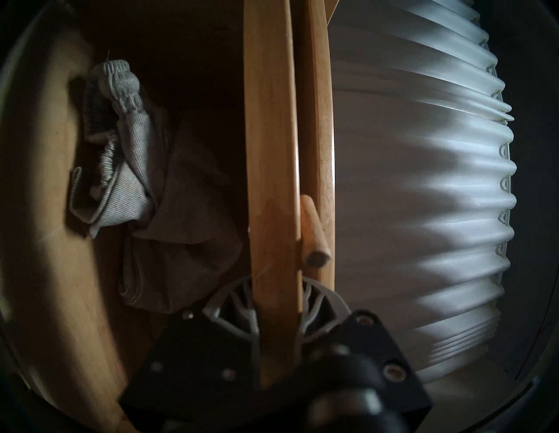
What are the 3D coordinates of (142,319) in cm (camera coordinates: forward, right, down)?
(22.8, -15.8, 12.4)

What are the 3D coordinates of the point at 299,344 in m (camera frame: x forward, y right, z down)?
(0.069, 0.008, 0.044)

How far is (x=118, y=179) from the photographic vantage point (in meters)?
0.14

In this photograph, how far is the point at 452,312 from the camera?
1190mm

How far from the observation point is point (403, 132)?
1.00m

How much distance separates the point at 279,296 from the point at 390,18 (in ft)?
4.86

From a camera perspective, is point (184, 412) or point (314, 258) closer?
point (184, 412)

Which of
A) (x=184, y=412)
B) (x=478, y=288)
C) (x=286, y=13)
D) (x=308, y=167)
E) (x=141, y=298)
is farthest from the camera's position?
(x=478, y=288)

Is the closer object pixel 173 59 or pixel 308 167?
pixel 308 167

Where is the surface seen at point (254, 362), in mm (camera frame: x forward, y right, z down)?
(59, -7, 44)

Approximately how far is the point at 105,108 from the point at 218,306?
0.18 m

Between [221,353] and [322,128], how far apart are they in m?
0.14

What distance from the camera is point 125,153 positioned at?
5.69 inches

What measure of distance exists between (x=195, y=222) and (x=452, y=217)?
1436 millimetres

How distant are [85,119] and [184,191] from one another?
10.3 cm

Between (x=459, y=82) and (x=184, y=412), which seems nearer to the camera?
(x=184, y=412)

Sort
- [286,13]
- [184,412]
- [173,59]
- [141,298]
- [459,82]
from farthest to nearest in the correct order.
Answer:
[459,82], [173,59], [141,298], [286,13], [184,412]

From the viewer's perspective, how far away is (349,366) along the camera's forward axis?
5.1 cm

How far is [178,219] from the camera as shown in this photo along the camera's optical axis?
7.37 inches

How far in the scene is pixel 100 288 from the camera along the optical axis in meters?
0.17

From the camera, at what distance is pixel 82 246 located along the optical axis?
149 millimetres

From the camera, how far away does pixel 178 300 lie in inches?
9.07

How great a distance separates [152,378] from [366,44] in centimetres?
131.9
